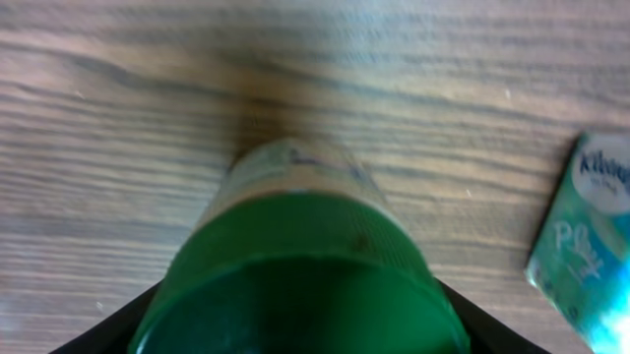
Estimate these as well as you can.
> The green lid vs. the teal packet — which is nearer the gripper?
The green lid.
